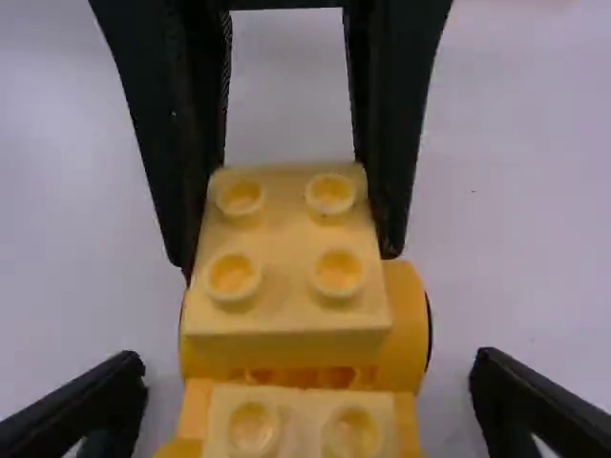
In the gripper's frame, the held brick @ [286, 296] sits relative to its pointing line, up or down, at 38 mm up.
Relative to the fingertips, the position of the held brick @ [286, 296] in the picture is higher.
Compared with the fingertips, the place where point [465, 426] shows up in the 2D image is lower.
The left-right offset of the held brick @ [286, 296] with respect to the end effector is 4 mm to the left.
